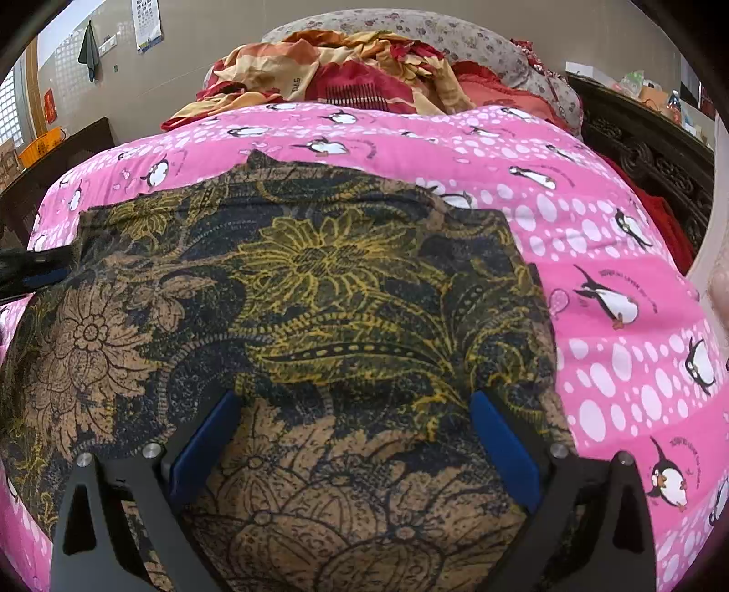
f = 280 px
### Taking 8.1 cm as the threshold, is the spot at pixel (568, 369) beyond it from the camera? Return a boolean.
True

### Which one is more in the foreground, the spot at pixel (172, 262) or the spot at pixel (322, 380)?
spot at pixel (322, 380)

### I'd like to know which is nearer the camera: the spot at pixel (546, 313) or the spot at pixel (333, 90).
spot at pixel (546, 313)

